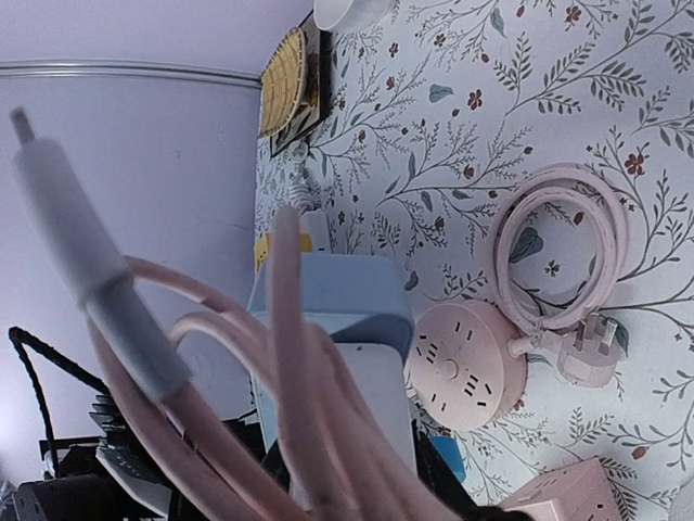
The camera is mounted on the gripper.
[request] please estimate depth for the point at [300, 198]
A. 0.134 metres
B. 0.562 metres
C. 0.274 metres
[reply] B.
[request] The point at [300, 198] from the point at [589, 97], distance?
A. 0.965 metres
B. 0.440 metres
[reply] B.
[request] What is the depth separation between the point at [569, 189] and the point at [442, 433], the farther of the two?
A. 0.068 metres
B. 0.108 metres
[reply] B.
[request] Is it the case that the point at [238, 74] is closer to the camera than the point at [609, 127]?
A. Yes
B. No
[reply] B.
